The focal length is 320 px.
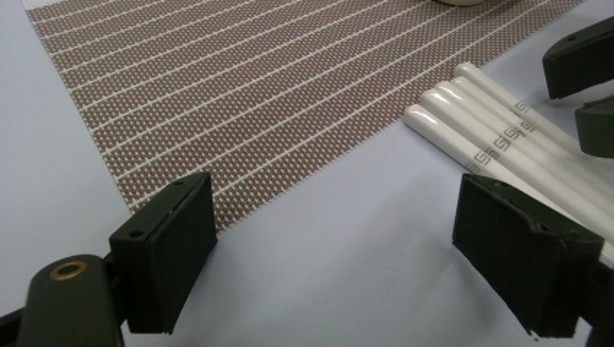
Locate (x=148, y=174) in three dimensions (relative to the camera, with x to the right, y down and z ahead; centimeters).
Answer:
(-5.6, 0.0, 11.1)

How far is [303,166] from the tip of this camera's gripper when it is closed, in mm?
15

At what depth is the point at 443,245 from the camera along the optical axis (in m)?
0.10

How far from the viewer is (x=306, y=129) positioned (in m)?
0.12

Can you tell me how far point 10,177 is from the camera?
0.11 meters

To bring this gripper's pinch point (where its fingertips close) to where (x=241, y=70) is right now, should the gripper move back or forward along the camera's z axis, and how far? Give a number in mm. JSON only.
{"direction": "forward", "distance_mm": 25}

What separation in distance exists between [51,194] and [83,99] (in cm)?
4.3

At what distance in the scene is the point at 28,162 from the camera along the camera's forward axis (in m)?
0.11

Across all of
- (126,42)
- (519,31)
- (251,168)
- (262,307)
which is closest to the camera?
(262,307)

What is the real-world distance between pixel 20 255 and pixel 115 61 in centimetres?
8.5

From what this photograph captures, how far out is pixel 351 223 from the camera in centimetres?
10.6

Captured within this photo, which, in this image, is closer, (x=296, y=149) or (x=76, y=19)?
(x=296, y=149)

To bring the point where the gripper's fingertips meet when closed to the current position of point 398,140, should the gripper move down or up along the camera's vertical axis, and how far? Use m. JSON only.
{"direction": "up", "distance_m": 0.020}

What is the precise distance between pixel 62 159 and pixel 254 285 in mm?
83

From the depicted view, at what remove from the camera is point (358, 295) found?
0.310ft

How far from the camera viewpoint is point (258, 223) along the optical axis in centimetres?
10.4

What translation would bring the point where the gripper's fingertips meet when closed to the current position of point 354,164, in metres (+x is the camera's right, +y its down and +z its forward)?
(0.008, -0.011, 0.004)

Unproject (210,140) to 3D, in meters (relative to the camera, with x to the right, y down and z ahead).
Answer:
(-0.037, -0.012, 0.119)

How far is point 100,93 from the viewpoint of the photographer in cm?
12.8

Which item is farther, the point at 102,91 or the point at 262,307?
the point at 102,91

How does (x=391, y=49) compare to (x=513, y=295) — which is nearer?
(x=513, y=295)

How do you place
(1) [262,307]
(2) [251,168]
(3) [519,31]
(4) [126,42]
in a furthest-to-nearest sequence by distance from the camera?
(3) [519,31], (4) [126,42], (2) [251,168], (1) [262,307]

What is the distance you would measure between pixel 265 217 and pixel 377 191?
0.132 feet

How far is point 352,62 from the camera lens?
0.14 meters

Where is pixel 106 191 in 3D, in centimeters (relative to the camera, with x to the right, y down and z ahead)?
(-6.9, 0.6, 10.7)

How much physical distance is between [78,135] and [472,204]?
135mm

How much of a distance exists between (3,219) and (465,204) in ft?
0.46
